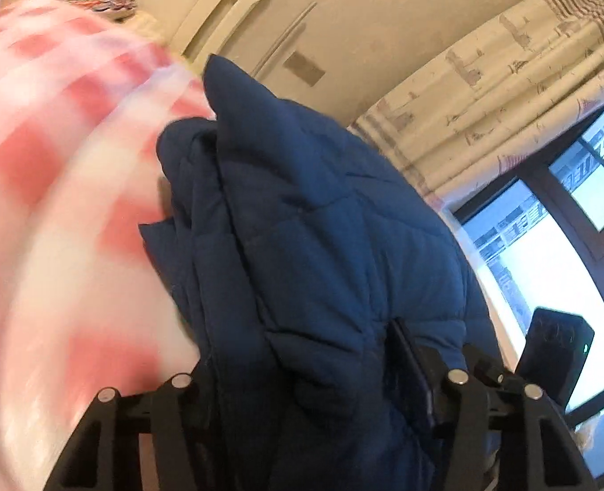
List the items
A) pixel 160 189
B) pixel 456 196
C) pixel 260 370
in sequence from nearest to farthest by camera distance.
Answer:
1. pixel 260 370
2. pixel 160 189
3. pixel 456 196

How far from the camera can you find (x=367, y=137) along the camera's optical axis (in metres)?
0.950

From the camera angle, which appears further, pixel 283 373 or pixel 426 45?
pixel 426 45

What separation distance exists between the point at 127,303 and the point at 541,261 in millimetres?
1279

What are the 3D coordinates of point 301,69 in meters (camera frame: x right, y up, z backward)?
(-0.012, 0.719, -0.956)

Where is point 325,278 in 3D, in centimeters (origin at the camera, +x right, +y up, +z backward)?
(0.9, -1.2, -10.1)

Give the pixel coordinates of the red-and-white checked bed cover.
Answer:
[54, 239]

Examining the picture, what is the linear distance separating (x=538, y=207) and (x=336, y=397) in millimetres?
1247

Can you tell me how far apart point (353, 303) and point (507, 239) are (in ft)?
4.013

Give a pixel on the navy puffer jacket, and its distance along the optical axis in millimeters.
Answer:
[303, 248], 102 millimeters

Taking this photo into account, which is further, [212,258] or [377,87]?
[377,87]

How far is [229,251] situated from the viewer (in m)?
0.113

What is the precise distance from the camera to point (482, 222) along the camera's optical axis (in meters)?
1.011

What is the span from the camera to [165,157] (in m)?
0.153

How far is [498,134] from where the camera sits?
1.926 ft

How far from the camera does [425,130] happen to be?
0.857m

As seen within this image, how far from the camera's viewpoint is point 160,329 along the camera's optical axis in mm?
150

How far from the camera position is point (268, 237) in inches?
4.11

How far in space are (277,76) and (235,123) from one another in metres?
1.067
